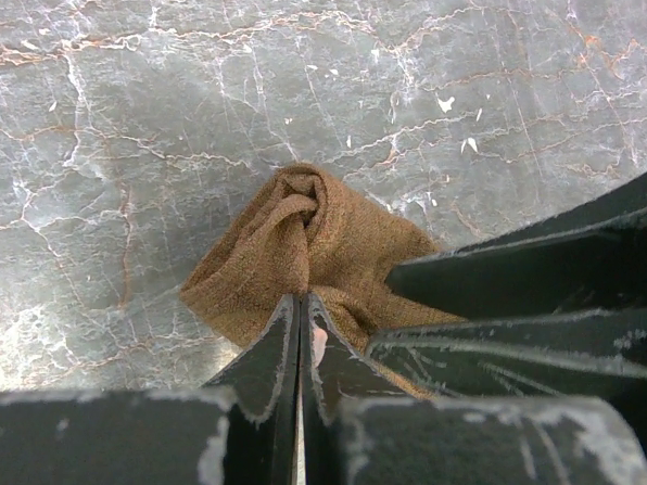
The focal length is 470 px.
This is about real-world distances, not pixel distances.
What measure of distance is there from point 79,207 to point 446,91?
0.595 ft

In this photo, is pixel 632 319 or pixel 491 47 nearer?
pixel 632 319

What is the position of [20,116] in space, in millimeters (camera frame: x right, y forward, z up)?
(-102, 153, 42)

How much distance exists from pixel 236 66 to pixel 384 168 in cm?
8.0

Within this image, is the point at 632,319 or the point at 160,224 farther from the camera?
the point at 160,224

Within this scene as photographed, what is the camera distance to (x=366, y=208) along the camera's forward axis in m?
0.179

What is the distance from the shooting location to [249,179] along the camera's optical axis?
0.620 ft

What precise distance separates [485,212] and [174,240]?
16.0cm

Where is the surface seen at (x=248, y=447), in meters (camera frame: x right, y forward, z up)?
(-0.007, 0.044, -0.019)

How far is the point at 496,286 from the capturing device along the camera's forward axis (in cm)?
16.0

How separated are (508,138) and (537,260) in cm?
13.4

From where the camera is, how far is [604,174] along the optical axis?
298mm

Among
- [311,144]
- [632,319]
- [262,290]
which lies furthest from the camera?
[311,144]

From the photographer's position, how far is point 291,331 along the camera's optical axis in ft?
0.359

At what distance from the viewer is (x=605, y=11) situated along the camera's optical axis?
31.3cm

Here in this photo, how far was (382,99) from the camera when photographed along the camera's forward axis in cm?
22.3

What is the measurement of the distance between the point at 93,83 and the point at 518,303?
0.167 m

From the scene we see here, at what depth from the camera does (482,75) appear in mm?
255

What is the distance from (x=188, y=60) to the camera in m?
0.181

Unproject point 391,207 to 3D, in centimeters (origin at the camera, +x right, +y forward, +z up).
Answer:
(3.1, 22.0, 1.6)

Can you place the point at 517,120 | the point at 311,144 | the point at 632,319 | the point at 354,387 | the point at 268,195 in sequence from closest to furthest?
the point at 354,387
the point at 632,319
the point at 268,195
the point at 311,144
the point at 517,120

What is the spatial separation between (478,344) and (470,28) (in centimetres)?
19.2

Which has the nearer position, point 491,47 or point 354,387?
point 354,387
